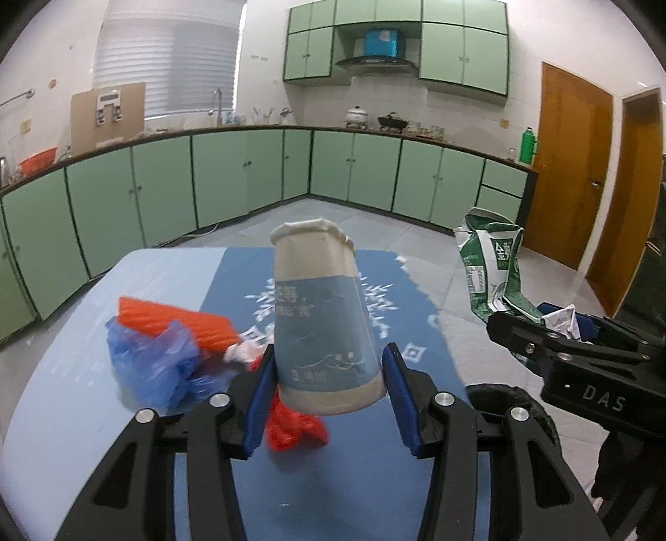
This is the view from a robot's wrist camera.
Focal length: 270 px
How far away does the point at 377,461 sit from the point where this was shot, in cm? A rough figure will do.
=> 17 cm
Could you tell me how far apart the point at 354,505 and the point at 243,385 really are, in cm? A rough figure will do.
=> 15 cm
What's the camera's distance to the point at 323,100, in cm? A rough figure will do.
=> 264 cm
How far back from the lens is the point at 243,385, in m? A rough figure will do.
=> 0.08 m
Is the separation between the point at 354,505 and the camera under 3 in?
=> nope
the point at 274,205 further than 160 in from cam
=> nope
